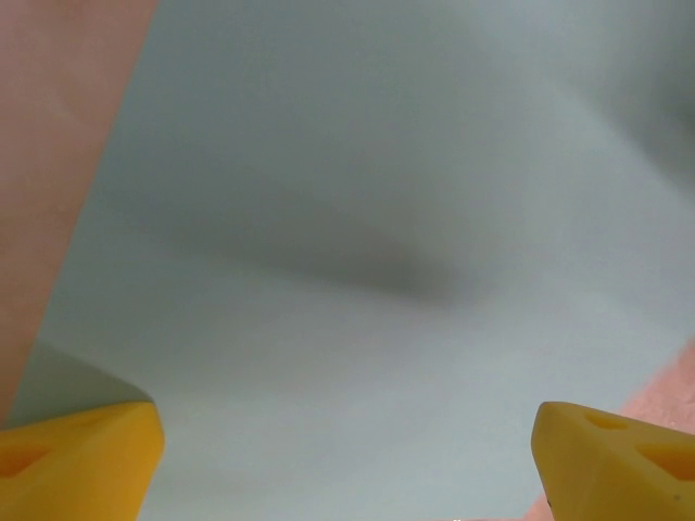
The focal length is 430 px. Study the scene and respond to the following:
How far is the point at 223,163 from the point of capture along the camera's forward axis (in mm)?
80

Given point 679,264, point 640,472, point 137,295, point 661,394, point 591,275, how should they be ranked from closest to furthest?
point 640,472, point 137,295, point 591,275, point 679,264, point 661,394

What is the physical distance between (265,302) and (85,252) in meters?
0.036

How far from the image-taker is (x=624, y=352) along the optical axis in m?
0.170

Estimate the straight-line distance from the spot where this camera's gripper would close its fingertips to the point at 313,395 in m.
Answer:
0.019

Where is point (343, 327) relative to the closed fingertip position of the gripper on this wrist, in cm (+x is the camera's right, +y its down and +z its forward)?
(0.0, -1.9, 1.3)

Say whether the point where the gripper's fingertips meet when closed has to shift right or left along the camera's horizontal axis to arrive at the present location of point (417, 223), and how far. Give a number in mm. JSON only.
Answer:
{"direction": "right", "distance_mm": 18}

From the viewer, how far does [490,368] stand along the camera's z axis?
0.137 m

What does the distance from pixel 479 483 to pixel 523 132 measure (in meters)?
0.129

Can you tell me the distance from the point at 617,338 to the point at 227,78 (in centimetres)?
16.6

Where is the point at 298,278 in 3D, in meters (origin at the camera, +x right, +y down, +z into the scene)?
(-0.009, 0.003, 0.096)

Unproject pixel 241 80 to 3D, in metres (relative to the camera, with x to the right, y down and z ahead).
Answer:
(-0.018, -0.033, 0.076)

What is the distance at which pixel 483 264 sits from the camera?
0.118m

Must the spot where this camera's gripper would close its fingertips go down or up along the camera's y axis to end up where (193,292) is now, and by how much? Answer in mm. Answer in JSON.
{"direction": "up", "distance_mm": 28}

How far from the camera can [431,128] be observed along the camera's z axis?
0.313ft

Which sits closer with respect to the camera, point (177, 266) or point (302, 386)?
point (177, 266)

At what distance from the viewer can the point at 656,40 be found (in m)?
0.113

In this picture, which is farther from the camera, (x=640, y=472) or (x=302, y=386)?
(x=302, y=386)

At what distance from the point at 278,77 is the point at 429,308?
2.74 inches

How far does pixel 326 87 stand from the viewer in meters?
0.083

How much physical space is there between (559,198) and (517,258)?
0.068ft

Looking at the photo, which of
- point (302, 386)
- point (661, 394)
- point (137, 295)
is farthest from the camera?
point (661, 394)

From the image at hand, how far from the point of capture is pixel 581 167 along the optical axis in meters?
0.120

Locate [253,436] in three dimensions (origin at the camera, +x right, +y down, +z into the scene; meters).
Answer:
(-0.022, 0.044, 0.108)

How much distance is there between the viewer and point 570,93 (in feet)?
0.354

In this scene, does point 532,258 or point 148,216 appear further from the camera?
point 532,258
